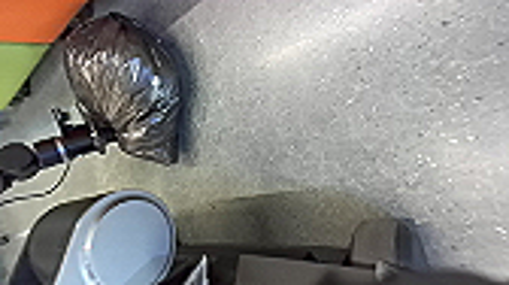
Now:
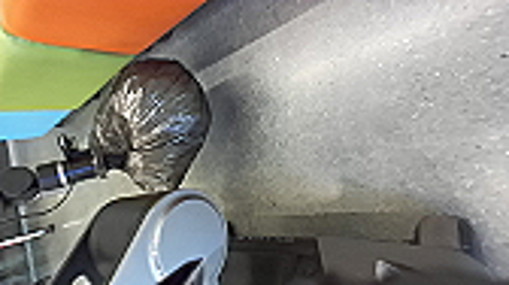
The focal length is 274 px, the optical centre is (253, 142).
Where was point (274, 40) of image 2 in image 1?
[196, 19]
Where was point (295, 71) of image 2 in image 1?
[221, 54]
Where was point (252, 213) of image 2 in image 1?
[193, 218]
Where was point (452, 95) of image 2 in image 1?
[390, 74]
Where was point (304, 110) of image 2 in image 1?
[235, 100]
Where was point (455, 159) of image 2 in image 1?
[397, 150]
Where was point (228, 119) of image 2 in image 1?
hidden
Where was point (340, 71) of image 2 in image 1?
[269, 51]
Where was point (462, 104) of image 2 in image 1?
[400, 85]
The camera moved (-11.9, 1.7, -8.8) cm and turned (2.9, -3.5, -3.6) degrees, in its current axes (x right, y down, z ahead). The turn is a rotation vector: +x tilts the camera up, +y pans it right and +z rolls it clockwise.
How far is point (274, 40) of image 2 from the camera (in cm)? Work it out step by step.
Match in image 1: (196, 19)
Lens distortion: small
Without the rotation = (196, 19) rotated by (-2.9, 3.5, 3.6) degrees = (221, 34)
Disparity in x = 221 - 274 = -53 px
Pixels from centre = 221 - 253 = -32 px
Depth = (focal length × move right - pixels from centre × move ahead) / disparity = (274 × (-11.9) - (-32) × (-8.8)) / (-53) = (-3260.6 - 281.6) / (-53) = -3542.2 / (-53) = 66.8 cm
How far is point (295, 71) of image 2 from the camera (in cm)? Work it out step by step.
Match in image 1: (221, 54)
Lens distortion: small
Without the rotation = (221, 54) rotated by (-2.9, 3.5, 3.6) degrees = (243, 68)
Disparity in x = 243 - 295 = -52 px
Pixels from centre = 243 - 253 = -10 px
Depth = (focal length × move right - pixels from centre × move ahead) / disparity = (274 × (-11.9) - (-10) × (-8.8)) / (-52) = (-3260.6 - 88) / (-52) = -3348.6 / (-52) = 64.4 cm
